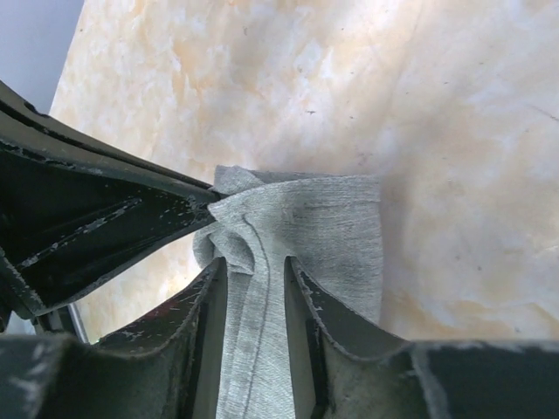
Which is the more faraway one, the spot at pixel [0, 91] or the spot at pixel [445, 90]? spot at pixel [445, 90]
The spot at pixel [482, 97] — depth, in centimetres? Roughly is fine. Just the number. 14
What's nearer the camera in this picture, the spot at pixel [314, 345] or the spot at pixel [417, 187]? spot at pixel [314, 345]
